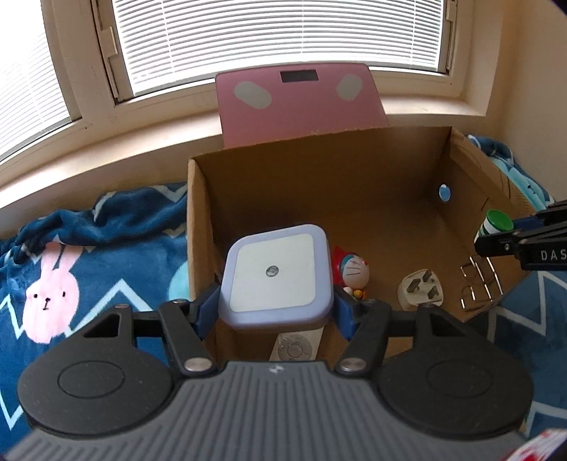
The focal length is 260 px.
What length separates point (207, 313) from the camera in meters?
0.116

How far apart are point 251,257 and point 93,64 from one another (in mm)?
440

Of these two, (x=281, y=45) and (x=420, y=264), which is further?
(x=281, y=45)

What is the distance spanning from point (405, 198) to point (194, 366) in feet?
1.253

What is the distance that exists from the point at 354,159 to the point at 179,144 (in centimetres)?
24.8

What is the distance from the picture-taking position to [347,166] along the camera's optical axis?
0.970 ft

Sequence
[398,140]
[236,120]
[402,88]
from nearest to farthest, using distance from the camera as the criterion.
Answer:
1. [398,140]
2. [236,120]
3. [402,88]

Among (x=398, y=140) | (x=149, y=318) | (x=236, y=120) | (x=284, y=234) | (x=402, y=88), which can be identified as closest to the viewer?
(x=149, y=318)

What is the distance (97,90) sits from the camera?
1.104ft

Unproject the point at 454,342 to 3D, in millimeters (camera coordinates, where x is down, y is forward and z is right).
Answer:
(36, 60, 54)

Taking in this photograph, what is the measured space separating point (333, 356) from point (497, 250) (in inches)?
7.24

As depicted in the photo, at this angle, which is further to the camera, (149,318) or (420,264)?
(420,264)

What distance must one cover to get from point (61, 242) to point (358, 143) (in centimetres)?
48.8

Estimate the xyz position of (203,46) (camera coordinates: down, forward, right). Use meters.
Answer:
(-0.302, 0.361, -0.123)

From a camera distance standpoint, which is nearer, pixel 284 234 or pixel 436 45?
pixel 284 234

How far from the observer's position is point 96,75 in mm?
318

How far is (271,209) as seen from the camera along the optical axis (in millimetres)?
320

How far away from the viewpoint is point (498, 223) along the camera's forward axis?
163 millimetres

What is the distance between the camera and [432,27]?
1.232ft

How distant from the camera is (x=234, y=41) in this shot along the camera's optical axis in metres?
0.367

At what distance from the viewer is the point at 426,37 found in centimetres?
39.4

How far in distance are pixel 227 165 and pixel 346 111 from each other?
0.226 metres

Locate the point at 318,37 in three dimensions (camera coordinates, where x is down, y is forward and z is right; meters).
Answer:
(-0.339, 0.386, 0.076)
